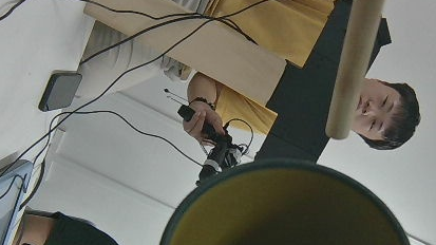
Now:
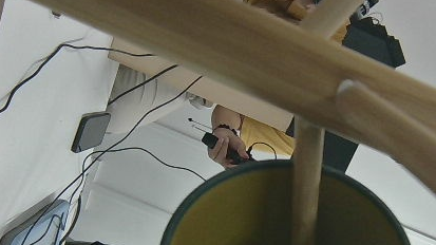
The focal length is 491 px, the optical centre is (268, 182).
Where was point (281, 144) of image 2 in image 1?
[257, 122]
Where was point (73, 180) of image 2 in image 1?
[38, 139]
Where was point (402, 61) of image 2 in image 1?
[389, 41]
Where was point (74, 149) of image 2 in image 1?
[41, 107]
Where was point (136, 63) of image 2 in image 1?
[114, 21]
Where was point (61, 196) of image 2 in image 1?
[25, 156]
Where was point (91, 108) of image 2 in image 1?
[62, 65]
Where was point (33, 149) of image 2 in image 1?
out of view
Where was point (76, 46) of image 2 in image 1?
out of view
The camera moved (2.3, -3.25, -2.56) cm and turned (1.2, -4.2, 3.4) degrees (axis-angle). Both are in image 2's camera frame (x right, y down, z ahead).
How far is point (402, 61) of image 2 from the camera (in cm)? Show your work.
Match in image 1: (389, 41)
Lens distortion: small
With the camera's turn undone = (389, 41) rotated by (-1.2, 4.2, -3.4) degrees = (419, 41)
Disparity in y = 41 - 61 = -20 px
Pixels from centre = 41 - 182 = -141 px
Depth = (focal length * move down - pixels from centre * move ahead) / disparity = (491 * (-3.25) - (-141) * (-2.56)) / (-20) = (-1595.75 - 360.96) / (-20) = -1956.71 / (-20) = 97.8 cm
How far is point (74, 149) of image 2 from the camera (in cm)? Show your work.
Match in image 1: (41, 107)
Lens distortion: small
With the camera's turn undone = (41, 107) rotated by (-1.2, 4.2, -3.4) degrees = (80, 132)
Disparity in y = 132 - 149 = -17 px
Pixels from centre = 132 - 182 = -50 px
Depth = (focal length * move down - pixels from centre * move ahead) / disparity = (491 * (-3.25) - (-50) * (-2.56)) / (-17) = (-1595.75 - 128) / (-17) = -1723.75 / (-17) = 101.4 cm
